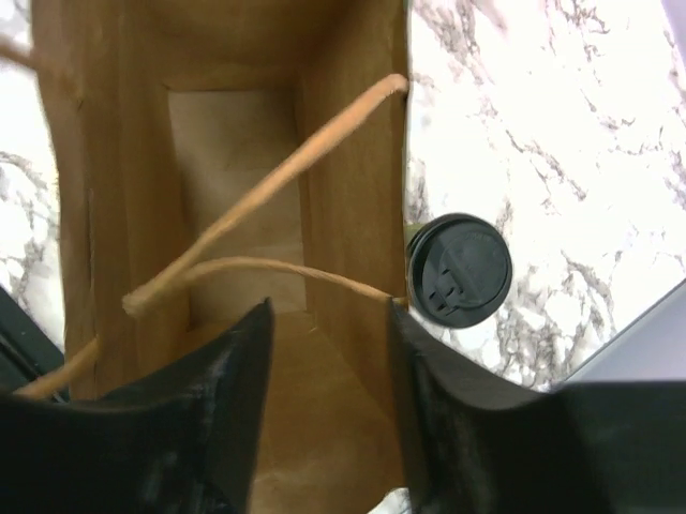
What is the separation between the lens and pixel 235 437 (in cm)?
9.7

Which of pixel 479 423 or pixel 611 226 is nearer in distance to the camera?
pixel 479 423

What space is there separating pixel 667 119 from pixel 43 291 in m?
0.672

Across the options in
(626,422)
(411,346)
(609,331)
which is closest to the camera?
(626,422)

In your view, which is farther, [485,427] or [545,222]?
[545,222]

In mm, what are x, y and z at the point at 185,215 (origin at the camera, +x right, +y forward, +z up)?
(-141, 371, 38)

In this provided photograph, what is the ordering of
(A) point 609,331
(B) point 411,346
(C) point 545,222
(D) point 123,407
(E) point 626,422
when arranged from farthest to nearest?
(A) point 609,331 → (C) point 545,222 → (B) point 411,346 → (D) point 123,407 → (E) point 626,422

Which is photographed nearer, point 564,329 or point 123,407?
point 123,407

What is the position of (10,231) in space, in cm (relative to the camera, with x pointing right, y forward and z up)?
(-27.6, 34.1, 2.3)

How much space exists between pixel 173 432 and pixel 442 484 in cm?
4.3

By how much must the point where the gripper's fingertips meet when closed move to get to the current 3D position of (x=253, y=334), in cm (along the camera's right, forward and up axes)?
(-2.0, -3.1, -0.2)

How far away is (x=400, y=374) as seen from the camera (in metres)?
0.113

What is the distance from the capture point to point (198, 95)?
35.9 cm

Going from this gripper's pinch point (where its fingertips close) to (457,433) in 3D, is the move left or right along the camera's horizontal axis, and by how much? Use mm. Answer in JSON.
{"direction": "right", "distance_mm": 21}

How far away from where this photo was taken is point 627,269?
1.634ft

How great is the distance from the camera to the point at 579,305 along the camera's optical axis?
488mm

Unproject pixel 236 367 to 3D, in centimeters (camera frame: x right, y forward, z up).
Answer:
(-2.6, 9.9, -2.6)

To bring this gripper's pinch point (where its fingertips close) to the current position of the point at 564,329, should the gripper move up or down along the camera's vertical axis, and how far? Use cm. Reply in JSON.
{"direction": "down", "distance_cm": 6.2}

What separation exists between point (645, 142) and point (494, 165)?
0.655 feet

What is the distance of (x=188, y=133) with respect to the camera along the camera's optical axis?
36.2 centimetres

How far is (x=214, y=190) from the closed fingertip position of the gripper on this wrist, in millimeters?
262

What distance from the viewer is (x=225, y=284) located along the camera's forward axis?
0.387 m

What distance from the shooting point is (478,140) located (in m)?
0.430

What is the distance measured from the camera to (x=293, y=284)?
0.401 m

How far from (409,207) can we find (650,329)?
1.214 ft

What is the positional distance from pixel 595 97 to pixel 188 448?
533mm
